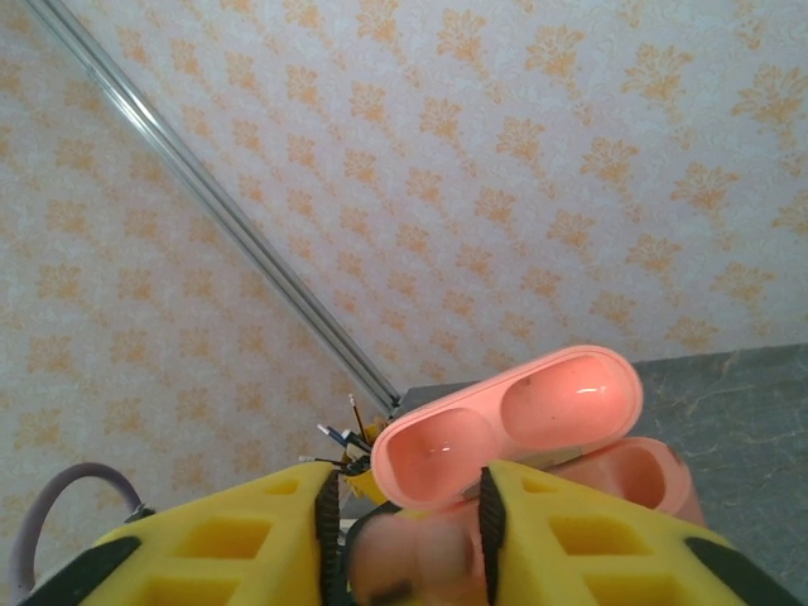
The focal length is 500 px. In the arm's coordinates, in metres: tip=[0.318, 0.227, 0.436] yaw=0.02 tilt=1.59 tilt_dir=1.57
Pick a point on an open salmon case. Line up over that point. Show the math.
Open salmon case: pixel (530, 423)
Where the gripper would land: (469, 547)
Gap right in the image ~ 0.022 m
Gap up in the image ~ 0.018 m
Image right, in the arm's axes = (cos(yaw), sin(yaw)) = (cos(0.02), sin(0.02)) = (1.000, 0.020)
Image up, in the arm's axes = (-sin(yaw), cos(yaw)) = (-0.020, 1.000)
Move = gap right * image right + gap up * image up = 0.022 * (1.000, 0.020) + 0.018 * (-0.020, 1.000) = (0.022, 0.018) m
Goal = tip + move = (0.318, 0.227) + (0.022, 0.018) = (0.340, 0.245) m
Distance to move = sqrt(0.022**2 + 0.018**2) = 0.028 m
Lined up to begin with (within 0.02 m)? 0.028 >= 0.02, so no
